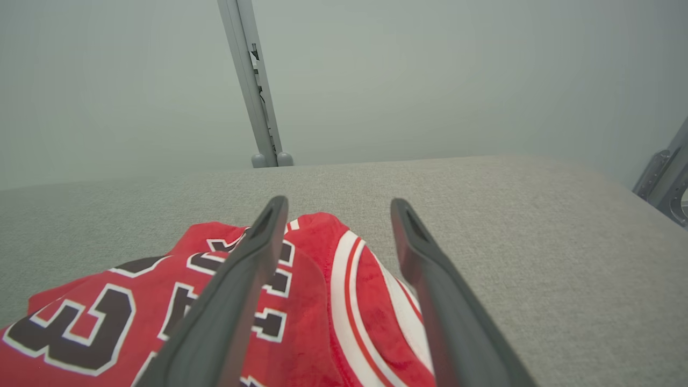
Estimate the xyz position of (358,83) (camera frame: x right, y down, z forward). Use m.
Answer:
(0.036, -0.247, 0.598)

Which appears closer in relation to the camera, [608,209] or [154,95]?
[608,209]

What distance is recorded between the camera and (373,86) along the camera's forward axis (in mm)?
601

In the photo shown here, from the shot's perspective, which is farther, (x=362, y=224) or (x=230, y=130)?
(x=230, y=130)

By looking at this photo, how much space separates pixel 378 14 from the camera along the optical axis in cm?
52.1

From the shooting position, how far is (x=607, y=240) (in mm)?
234

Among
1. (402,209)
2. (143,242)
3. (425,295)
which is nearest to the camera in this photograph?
(425,295)

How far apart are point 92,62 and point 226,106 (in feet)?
1.043

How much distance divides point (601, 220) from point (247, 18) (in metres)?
0.662

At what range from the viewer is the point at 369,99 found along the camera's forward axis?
619mm

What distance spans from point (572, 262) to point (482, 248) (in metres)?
0.072

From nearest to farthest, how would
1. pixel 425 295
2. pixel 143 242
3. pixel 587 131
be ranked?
pixel 425 295 → pixel 143 242 → pixel 587 131

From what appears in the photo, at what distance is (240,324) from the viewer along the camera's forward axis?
0.065m

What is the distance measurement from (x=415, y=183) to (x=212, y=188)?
0.890ft

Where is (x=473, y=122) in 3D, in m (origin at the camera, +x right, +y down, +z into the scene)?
(0.316, -0.167, 0.637)

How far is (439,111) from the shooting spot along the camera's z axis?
62.6 centimetres

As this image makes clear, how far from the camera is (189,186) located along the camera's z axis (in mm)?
369

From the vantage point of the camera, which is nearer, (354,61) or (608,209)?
(608,209)

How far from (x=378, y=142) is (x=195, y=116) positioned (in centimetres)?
47.0

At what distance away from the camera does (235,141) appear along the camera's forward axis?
700 mm

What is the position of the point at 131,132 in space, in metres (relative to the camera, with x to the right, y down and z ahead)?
(-0.564, -0.158, 0.686)

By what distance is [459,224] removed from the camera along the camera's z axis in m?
0.261

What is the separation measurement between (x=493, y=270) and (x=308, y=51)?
0.546 metres
